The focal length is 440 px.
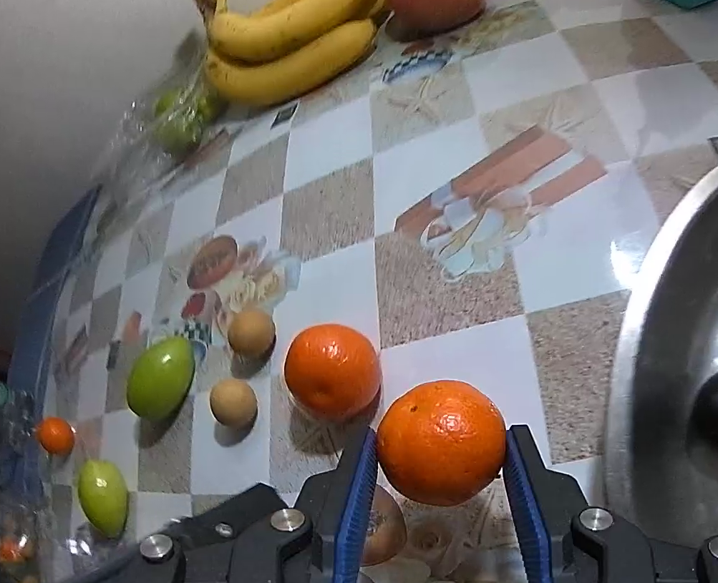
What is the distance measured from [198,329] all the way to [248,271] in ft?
0.169

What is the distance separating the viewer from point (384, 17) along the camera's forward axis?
33.7cm

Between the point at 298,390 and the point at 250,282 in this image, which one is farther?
the point at 250,282

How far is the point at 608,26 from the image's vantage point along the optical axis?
0.208 metres

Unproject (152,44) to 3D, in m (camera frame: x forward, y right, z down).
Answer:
(0.429, -0.261, -0.297)

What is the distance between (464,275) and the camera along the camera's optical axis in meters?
0.190

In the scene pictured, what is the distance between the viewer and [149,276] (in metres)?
0.347

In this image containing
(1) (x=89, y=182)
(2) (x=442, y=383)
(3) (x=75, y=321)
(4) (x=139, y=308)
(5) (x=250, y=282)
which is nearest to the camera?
(2) (x=442, y=383)

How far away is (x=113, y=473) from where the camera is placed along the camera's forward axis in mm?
253

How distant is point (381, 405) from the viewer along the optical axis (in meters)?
0.185

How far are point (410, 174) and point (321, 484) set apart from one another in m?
0.179

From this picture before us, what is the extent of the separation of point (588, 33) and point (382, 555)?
0.307m

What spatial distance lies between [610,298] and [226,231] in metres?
0.251

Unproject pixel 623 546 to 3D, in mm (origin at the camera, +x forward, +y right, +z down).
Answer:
(58, 46, 45)

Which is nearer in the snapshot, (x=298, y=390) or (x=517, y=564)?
(x=517, y=564)

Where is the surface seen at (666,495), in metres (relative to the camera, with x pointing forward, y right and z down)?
(0.101, 0.094, 0.063)

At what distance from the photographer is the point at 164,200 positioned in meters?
0.387

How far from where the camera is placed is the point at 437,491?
0.105 metres

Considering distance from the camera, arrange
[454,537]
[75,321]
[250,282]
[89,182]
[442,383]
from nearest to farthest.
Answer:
[442,383]
[454,537]
[250,282]
[75,321]
[89,182]

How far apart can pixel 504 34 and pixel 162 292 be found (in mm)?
312

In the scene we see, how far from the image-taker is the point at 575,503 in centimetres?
7.5

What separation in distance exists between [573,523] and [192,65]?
0.537 m

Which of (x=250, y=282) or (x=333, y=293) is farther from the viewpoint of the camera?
(x=250, y=282)
